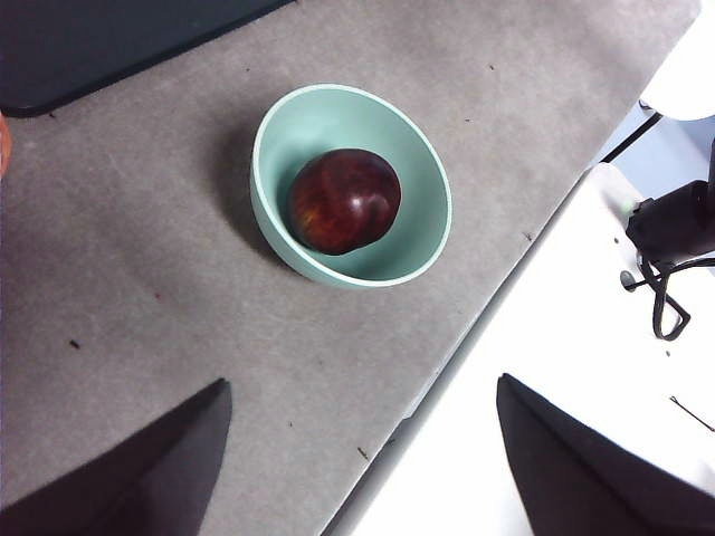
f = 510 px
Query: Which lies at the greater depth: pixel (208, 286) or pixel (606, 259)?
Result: Pixel (606, 259) is further away.
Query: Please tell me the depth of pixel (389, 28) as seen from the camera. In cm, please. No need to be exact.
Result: It's 41 cm away.
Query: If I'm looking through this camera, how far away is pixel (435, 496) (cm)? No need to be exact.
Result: Roughly 30 cm from the viewpoint.
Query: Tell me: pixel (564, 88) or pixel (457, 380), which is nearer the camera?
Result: Pixel (457, 380).
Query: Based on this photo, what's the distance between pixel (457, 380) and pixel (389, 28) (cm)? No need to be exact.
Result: About 28 cm.
